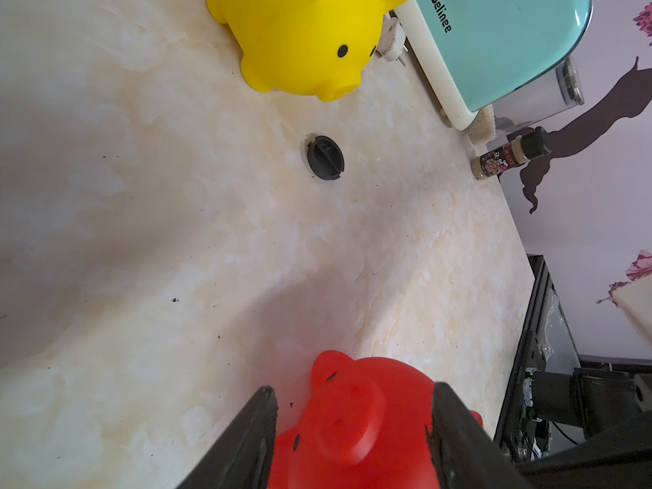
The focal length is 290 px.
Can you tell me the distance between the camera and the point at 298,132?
247mm

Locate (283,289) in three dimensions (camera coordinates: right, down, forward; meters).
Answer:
(-0.029, 0.030, 0.213)

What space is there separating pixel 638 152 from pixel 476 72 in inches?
13.97

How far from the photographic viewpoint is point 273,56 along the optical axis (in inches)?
7.46

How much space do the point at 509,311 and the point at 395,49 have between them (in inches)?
16.23

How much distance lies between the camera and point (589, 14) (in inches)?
11.19

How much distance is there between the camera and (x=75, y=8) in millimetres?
164

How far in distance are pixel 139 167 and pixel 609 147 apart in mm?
688

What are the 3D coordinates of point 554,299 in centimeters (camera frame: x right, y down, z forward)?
(50.9, 11.4, 60.8)

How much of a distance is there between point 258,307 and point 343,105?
0.200m

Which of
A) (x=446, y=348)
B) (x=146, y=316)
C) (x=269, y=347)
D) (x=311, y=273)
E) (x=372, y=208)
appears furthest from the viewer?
(x=446, y=348)

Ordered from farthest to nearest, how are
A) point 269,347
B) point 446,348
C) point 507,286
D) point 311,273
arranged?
point 507,286
point 446,348
point 311,273
point 269,347

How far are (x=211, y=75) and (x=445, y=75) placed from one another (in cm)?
31.3

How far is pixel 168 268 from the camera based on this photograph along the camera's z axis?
171 mm

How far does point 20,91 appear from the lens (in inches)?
5.75

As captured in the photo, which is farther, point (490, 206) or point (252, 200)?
point (490, 206)

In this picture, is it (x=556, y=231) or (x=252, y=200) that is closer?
(x=252, y=200)

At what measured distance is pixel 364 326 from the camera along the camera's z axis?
0.839 feet

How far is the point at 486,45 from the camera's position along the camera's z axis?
339 mm

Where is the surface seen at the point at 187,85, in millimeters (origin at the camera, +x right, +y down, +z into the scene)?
(-89, -97, 195)

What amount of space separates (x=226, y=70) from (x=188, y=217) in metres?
0.108

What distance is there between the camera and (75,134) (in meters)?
0.156

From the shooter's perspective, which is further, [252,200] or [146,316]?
[252,200]
